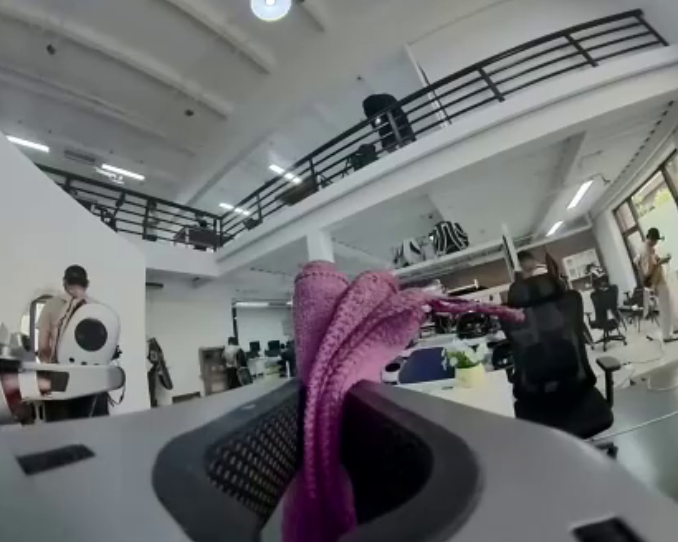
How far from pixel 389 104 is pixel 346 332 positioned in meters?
3.61

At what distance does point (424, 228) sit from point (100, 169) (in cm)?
783.5

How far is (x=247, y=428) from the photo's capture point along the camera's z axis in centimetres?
6.5

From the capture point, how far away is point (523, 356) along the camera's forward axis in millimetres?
1308

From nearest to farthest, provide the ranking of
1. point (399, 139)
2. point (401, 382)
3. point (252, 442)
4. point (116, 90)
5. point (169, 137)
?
point (252, 442), point (401, 382), point (399, 139), point (116, 90), point (169, 137)

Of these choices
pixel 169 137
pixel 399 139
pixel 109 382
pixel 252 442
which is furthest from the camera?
pixel 169 137

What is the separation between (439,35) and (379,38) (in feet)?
3.42

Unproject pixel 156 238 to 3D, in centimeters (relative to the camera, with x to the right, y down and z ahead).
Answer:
(-326.9, -54.6, 381.5)

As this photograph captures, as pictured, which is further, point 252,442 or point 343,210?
point 343,210

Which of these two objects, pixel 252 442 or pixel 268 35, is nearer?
pixel 252 442

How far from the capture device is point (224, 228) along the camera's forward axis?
4.86 meters

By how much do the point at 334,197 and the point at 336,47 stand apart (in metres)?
3.19

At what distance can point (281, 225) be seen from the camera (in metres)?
3.49

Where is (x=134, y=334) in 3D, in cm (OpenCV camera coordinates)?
(-189.5, 62.5, 189.9)

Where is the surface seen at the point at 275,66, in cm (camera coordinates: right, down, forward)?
(-128.2, -422.3, 413.3)

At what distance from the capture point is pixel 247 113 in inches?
184.72

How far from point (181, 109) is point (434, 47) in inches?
201.34

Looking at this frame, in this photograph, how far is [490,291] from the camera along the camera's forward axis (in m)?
2.12

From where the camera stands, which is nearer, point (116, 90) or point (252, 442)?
point (252, 442)

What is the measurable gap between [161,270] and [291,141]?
3.89 m

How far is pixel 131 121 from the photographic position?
3.93 meters

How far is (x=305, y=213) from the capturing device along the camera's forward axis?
326.1cm

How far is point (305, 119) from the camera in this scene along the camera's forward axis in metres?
4.73
